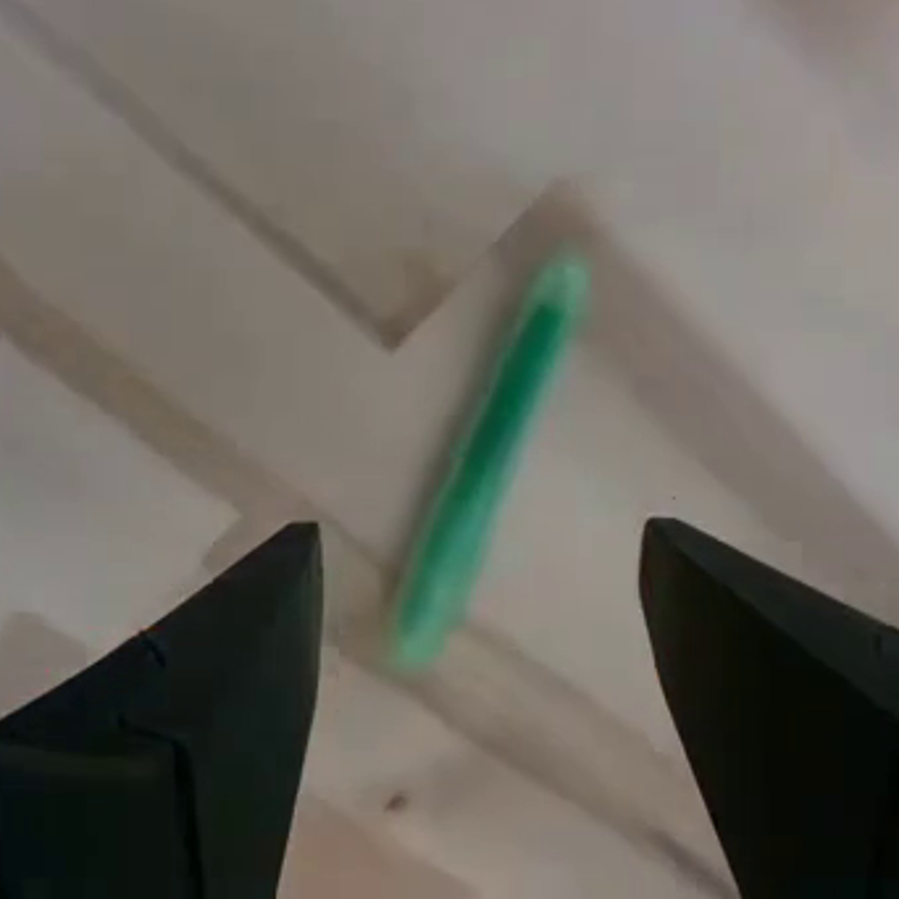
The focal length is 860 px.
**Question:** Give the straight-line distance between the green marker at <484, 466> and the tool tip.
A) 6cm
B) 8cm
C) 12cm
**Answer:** A

